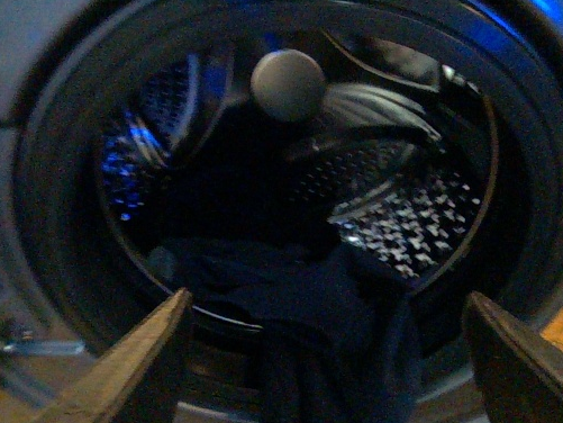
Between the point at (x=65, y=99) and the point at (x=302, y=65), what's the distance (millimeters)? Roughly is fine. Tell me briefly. approx 454 millimeters
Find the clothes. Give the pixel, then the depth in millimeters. (x=329, y=384), 388 millimeters
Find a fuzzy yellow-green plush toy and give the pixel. I can't answer that: there isn't a fuzzy yellow-green plush toy in the photo.
